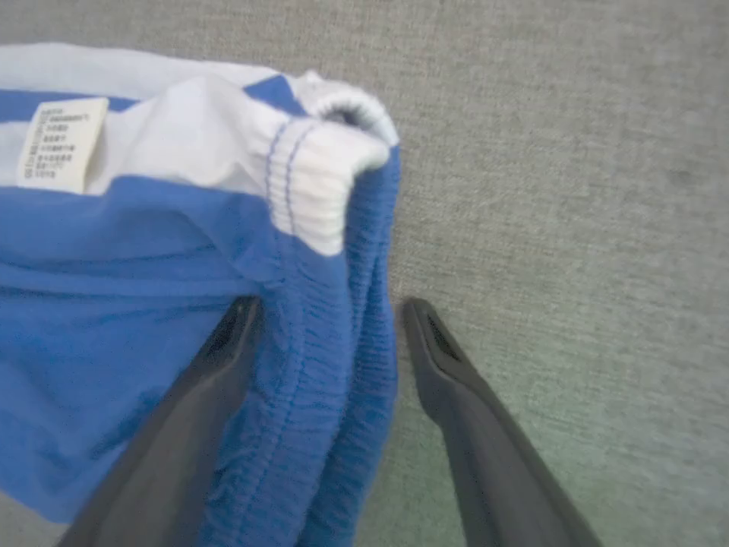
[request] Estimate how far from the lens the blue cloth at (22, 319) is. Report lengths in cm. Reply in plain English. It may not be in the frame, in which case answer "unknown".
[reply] Roughly 10.0 cm from the viewpoint.
